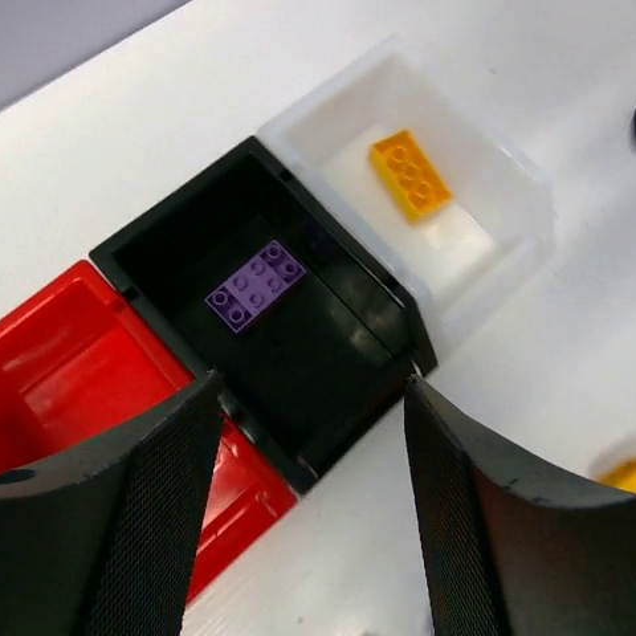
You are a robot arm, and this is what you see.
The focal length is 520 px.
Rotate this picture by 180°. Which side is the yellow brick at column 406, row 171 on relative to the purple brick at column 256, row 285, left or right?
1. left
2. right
1.
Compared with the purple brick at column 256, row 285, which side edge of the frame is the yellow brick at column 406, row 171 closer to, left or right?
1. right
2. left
1.
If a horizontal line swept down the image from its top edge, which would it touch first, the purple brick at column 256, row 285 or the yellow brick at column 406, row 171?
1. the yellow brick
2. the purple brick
1.
